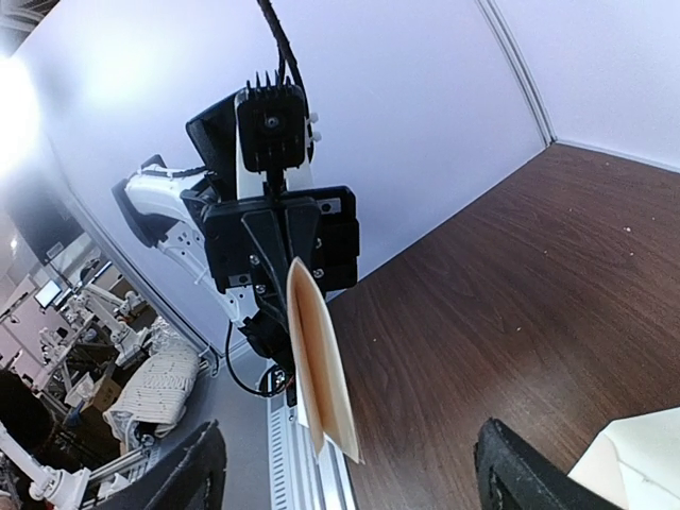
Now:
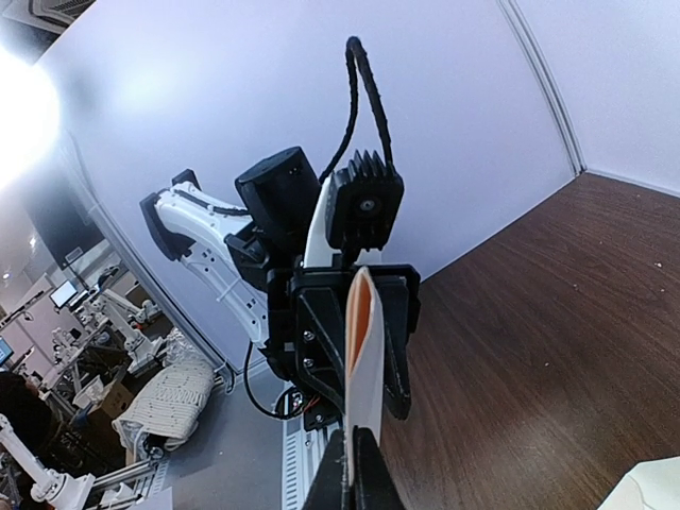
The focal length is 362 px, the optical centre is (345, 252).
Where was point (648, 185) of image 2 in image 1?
[618, 153]
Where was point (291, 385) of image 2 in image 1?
[273, 363]
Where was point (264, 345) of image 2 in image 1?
[243, 324]
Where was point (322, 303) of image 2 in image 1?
moved
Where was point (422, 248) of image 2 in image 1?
[395, 222]
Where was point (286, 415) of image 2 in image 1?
[269, 393]
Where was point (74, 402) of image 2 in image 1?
[66, 401]
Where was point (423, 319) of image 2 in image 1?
[398, 291]
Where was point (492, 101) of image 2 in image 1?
[459, 76]
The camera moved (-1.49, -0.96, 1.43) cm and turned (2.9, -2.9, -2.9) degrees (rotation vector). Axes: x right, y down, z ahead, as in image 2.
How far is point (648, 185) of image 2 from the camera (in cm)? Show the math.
Same point in image 1: (618, 153)
Lens distortion: too large to triangulate
Estimated depth ~ 53.7 cm
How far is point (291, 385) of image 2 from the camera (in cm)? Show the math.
Same point in image 1: (273, 363)
Lens distortion: too large to triangulate
Estimated depth ~ 68.5 cm
